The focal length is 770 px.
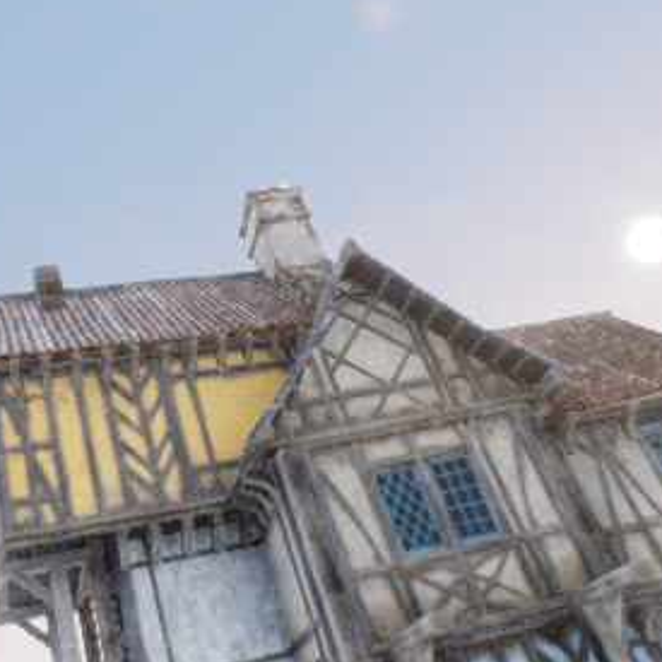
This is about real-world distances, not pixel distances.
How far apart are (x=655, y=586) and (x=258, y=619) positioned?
6.08m

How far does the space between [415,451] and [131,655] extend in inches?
204

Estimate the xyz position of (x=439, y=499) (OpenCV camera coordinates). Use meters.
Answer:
(1.44, 2.44, 11.30)

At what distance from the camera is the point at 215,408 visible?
1314 centimetres

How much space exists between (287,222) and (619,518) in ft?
30.0

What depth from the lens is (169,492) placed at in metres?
12.0

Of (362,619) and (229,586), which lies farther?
(229,586)

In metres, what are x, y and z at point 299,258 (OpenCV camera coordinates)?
(-0.82, -1.55, 17.43)

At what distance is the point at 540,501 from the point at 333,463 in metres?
3.03

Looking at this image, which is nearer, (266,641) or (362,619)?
(362,619)

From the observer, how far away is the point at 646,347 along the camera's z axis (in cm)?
1663

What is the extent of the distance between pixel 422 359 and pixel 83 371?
18.5 ft

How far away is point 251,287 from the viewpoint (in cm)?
1699

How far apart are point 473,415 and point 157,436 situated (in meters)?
5.00

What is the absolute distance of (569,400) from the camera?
13971mm

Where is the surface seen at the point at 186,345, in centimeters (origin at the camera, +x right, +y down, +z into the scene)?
(-262, 30, 1343)

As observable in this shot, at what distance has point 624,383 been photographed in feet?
48.0

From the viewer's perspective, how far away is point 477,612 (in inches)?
413

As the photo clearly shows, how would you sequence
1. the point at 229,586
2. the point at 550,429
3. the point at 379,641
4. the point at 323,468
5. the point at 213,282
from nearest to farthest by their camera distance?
the point at 379,641 → the point at 323,468 → the point at 229,586 → the point at 550,429 → the point at 213,282

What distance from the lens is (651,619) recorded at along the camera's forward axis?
12821 mm

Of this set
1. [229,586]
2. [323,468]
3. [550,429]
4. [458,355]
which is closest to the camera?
[323,468]

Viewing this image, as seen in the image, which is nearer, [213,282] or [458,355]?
[458,355]

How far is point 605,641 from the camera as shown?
10.3 m
